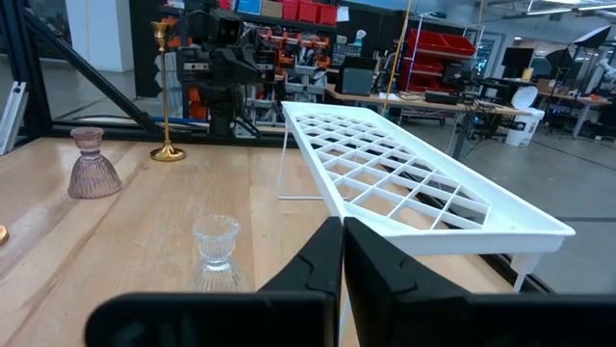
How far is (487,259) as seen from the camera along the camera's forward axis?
41.6 cm

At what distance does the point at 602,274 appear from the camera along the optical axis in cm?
189.7

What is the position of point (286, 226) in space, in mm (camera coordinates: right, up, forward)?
(-33, -72, 439)

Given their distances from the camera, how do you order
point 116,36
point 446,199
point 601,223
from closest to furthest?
point 446,199 < point 601,223 < point 116,36

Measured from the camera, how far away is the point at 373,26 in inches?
183.32

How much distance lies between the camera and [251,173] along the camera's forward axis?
59.4 centimetres

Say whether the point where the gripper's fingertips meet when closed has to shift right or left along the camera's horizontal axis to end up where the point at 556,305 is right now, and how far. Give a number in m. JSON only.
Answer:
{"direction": "right", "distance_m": 0.017}

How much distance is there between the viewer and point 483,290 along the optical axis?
35.9cm

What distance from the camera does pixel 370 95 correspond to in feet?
7.770

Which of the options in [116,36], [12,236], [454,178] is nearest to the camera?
[454,178]

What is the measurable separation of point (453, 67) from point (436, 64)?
0.280 meters

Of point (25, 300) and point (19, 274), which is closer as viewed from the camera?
point (25, 300)

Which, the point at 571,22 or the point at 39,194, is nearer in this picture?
the point at 39,194

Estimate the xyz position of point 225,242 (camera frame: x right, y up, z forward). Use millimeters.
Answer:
(-68, -54, 252)

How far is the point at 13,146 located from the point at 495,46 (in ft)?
19.766

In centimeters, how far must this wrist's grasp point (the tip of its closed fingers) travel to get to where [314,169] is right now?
13.5

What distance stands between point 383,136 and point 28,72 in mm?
677

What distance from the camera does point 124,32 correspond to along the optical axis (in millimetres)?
4321

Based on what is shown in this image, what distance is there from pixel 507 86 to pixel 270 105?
3.787 metres

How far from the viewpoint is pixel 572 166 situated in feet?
13.202

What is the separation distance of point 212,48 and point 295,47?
1.813 meters

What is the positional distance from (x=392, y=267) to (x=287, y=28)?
2.355 meters

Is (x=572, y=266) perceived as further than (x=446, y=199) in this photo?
Yes

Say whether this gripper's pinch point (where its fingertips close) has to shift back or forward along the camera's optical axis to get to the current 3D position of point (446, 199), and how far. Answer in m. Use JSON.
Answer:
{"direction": "forward", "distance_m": 0.123}

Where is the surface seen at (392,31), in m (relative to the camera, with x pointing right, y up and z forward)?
(1.253, 2.176, 4.692)

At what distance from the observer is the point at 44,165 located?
0.522m

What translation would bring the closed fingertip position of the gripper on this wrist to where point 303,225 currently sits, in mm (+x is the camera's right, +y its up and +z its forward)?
(-19, -53, 338)
